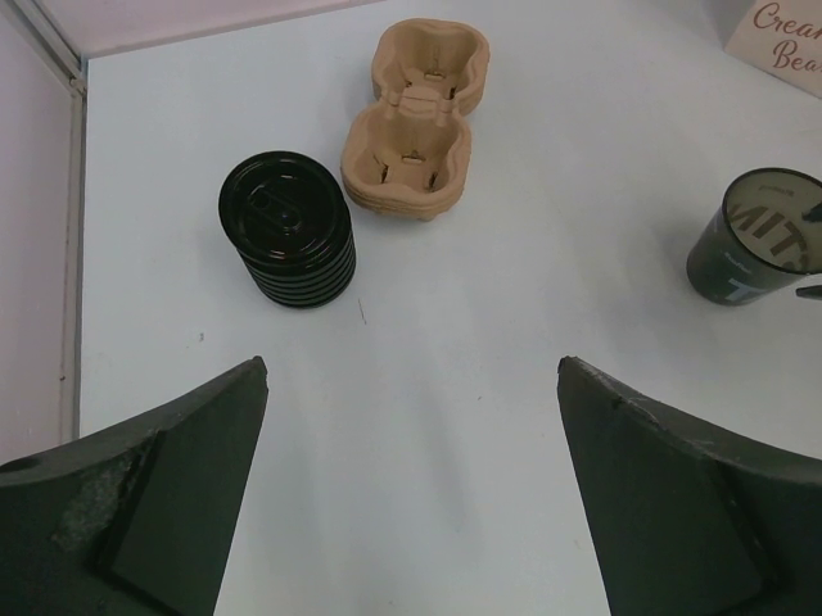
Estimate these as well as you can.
**Question:** If the taller black cup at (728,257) got shoved toward the brown cardboard cup carrier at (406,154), would it move to the right from the camera's view?
**Answer:** No

**Question:** Which way could the taller black cup slide in the image and risk hitting the brown cardboard cup carrier, right or left?
**Answer:** Left

